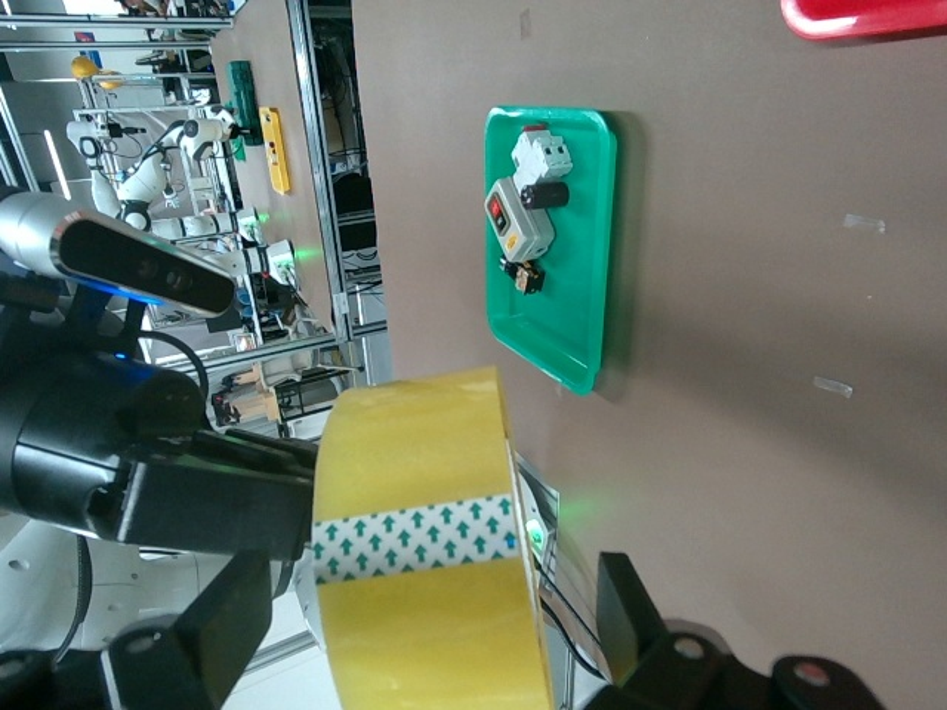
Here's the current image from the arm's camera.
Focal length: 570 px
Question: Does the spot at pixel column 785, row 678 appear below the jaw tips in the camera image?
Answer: yes

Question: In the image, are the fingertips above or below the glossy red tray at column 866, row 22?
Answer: below

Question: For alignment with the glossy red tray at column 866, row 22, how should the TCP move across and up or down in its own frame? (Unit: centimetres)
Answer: right 25.4 centimetres, then up 24.3 centimetres

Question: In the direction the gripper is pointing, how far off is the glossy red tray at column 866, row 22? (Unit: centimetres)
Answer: 21.5 centimetres

